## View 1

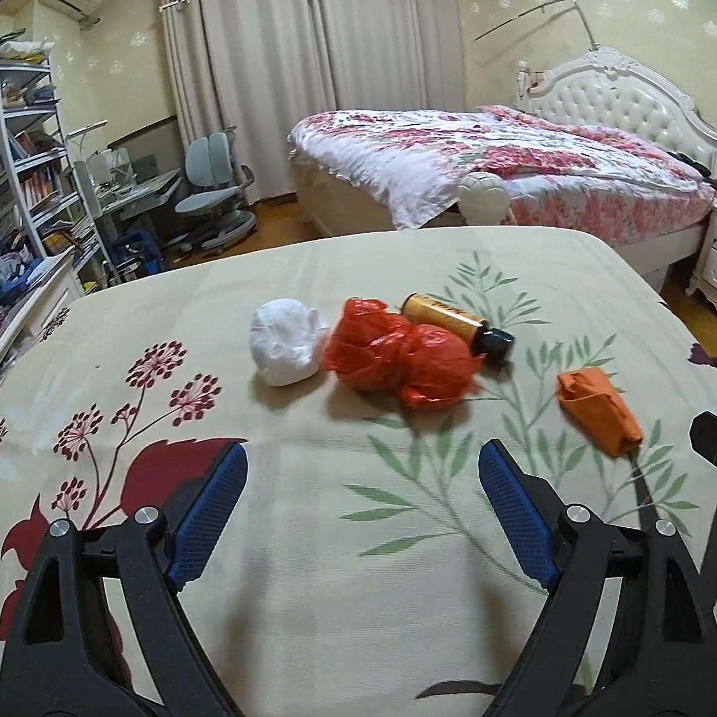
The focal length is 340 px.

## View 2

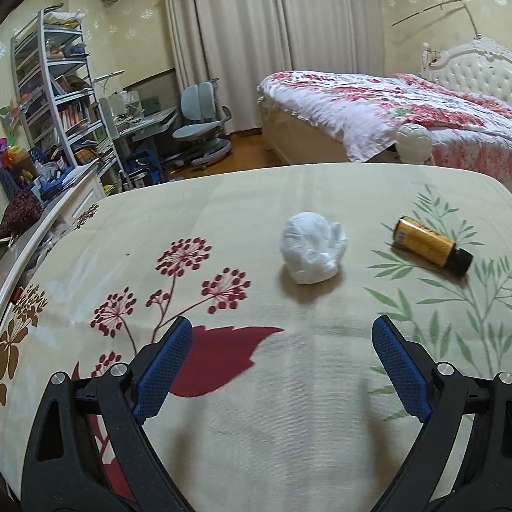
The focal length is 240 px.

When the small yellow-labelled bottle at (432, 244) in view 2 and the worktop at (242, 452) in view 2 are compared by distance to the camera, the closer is the worktop.
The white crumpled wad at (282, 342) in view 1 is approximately two inches in width.
